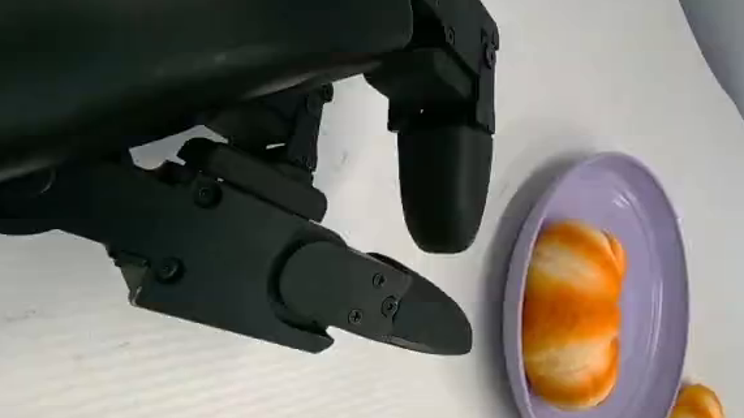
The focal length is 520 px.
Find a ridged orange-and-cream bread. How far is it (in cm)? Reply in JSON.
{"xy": [579, 262], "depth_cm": 26.8}
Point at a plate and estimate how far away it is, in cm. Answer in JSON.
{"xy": [609, 190], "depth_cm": 34.4}
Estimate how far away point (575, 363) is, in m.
0.26
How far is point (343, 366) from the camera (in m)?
0.22
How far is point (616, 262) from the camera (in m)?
0.29
